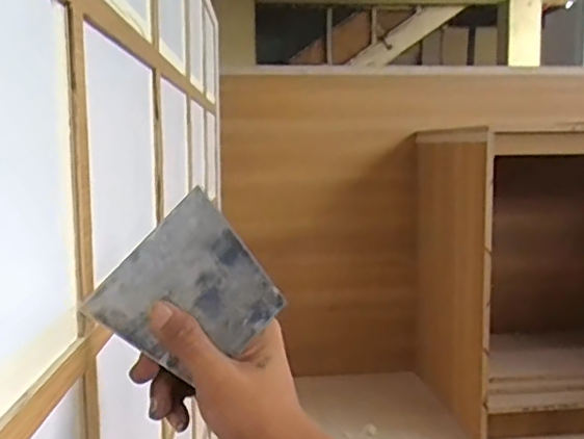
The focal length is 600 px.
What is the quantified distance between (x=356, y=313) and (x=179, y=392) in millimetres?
1946

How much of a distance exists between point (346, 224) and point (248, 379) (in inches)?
72.48

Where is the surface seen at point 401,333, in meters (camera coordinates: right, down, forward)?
(0.412, 0.428, 2.265)

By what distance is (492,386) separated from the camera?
5.973ft

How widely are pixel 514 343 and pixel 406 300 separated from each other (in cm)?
39.3

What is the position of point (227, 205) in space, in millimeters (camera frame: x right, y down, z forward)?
(-250, -54, 2319)

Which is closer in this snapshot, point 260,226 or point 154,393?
point 154,393

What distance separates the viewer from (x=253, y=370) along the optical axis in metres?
0.384

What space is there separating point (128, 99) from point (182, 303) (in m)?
0.325

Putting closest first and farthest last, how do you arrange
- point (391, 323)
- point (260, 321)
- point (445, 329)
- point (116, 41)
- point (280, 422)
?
1. point (280, 422)
2. point (260, 321)
3. point (116, 41)
4. point (445, 329)
5. point (391, 323)

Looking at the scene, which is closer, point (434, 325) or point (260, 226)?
point (434, 325)

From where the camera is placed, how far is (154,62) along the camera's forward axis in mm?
677

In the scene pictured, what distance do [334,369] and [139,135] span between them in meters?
1.902

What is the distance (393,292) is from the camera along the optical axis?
87.40 inches

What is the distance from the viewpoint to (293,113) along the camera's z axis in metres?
2.088

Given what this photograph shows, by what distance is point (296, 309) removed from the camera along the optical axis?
2383 millimetres

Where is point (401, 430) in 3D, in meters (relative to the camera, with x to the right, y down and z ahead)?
(0.352, 0.676, 1.936)

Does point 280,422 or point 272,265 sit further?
point 272,265

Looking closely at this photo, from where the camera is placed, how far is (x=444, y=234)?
6.191 ft

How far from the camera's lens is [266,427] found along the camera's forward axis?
0.370 m

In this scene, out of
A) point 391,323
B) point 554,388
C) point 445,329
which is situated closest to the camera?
point 554,388

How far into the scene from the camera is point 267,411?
0.369 meters

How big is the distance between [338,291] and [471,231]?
0.750 meters
